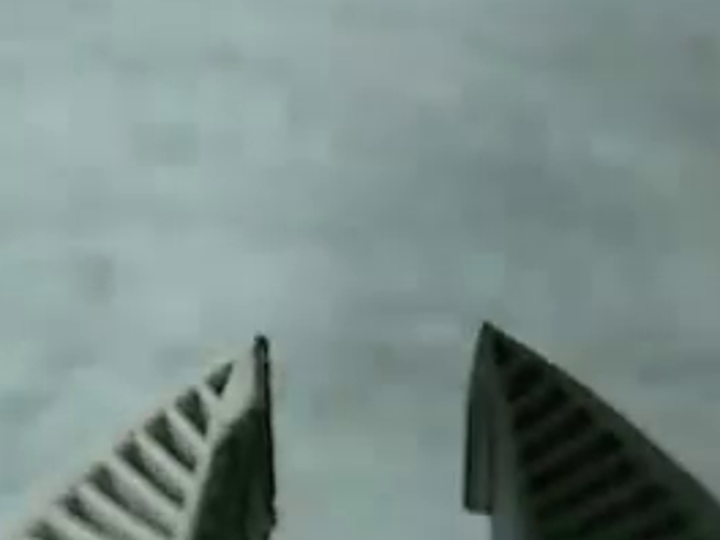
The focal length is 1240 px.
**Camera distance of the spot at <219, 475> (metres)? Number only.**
0.105

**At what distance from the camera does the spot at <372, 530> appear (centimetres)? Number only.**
14.5

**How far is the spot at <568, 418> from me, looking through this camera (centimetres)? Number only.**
11.1

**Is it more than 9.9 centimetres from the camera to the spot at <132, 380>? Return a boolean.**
true

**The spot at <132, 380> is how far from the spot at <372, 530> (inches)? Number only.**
1.3

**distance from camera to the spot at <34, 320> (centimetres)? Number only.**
14.2

